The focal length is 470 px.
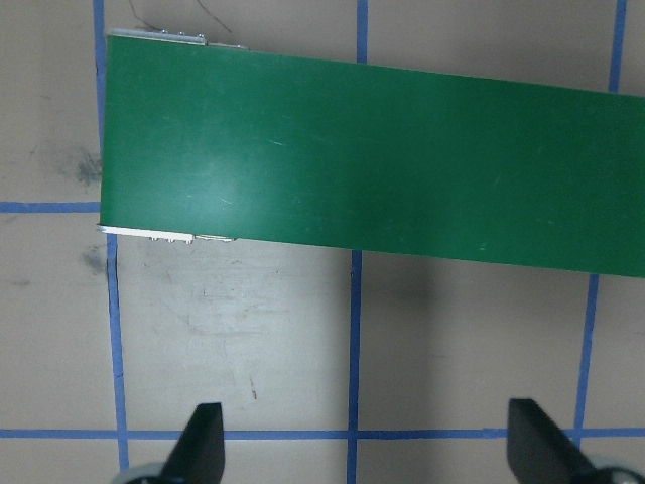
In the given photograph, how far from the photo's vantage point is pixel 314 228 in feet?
1.271

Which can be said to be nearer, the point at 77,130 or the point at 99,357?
the point at 77,130

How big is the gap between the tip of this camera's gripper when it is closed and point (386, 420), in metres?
0.358

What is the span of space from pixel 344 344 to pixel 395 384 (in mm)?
70

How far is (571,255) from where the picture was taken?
0.400 metres

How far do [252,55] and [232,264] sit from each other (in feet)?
0.647

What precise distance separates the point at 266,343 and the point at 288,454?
12.4cm

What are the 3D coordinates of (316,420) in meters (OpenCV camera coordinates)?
(-0.010, 0.188, 0.488)

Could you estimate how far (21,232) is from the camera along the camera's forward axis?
0.453 m

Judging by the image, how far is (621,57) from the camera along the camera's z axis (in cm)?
44.4

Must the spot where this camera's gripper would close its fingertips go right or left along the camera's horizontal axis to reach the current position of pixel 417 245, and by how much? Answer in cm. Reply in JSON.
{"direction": "right", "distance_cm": 6.4}

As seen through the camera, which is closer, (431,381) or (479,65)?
(479,65)

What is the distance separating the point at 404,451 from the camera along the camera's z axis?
49.6cm

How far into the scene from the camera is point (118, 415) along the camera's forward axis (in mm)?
482

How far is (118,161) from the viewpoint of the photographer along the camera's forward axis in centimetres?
37.7

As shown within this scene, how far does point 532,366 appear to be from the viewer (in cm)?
48.6

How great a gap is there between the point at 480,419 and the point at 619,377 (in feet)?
0.503

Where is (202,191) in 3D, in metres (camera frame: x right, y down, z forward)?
(-0.102, -0.041, 0.382)

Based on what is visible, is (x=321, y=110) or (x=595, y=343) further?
(x=595, y=343)

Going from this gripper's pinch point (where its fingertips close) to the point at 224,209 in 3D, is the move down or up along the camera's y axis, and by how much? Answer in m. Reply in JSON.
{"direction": "up", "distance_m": 0.085}

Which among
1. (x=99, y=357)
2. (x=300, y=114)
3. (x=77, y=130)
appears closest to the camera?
(x=300, y=114)

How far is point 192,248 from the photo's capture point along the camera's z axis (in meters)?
0.460

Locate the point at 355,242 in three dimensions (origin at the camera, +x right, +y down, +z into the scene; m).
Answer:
(0.024, 0.001, 0.389)

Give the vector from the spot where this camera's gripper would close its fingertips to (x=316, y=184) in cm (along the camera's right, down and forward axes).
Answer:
(-2.0, -10.6, 22.4)

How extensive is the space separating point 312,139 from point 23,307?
13.29 inches

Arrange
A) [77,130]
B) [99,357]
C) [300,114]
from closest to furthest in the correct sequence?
[300,114]
[77,130]
[99,357]

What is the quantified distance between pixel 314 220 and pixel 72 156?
24.9cm
